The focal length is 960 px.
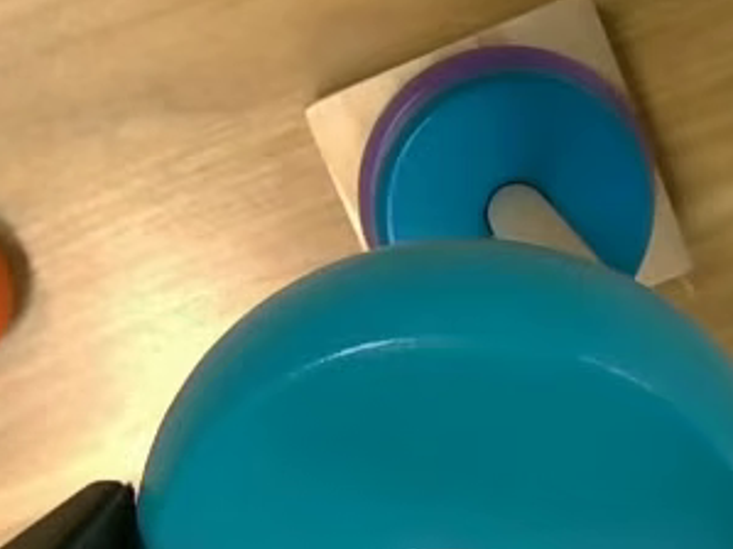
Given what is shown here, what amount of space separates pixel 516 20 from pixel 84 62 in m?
0.124

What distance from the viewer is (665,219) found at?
10.33 inches

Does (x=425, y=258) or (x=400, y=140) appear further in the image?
(x=400, y=140)

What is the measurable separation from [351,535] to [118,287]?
0.728 feet

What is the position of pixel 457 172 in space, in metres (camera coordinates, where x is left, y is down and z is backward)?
(-0.021, -0.024, -0.223)

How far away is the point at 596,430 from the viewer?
7.9cm

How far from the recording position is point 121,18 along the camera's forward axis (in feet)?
0.903

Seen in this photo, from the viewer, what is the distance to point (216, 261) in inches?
11.42

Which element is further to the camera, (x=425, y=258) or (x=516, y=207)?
(x=516, y=207)

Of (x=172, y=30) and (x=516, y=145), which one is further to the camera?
(x=172, y=30)

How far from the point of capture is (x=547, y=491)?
0.264 ft

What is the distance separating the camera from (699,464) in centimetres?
7.8

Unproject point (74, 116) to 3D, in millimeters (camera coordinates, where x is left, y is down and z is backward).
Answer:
(84, -46, -282)

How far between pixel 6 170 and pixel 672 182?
0.644 ft

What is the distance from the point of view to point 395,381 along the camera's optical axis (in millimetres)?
80

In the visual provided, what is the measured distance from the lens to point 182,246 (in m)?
0.289

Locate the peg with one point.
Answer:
(535,214)

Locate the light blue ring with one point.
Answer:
(305, 454)

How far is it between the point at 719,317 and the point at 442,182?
4.58 inches
